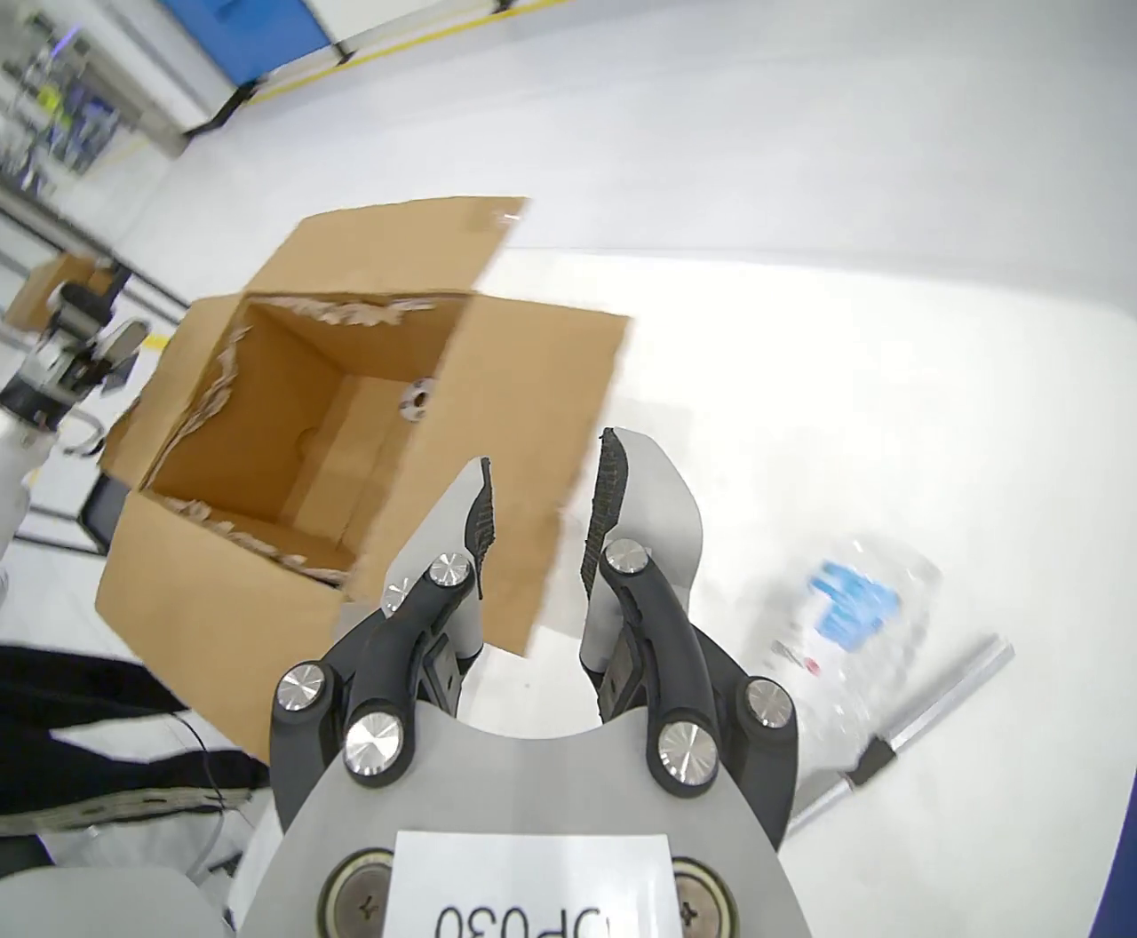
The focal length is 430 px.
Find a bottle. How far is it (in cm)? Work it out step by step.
Location: (842, 653)
Opposite edges: (786, 620), (897, 690)
Span in pixels = sqrt((897 - 786)**2 + (690 - 620)**2) = 131 px
True span ~ 7.8 cm
Depth = focal length * true span / span in pixels = 430 * 7.8 / 131 = 25.6 cm
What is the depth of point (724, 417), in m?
0.389
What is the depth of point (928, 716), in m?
0.256
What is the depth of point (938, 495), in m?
0.306
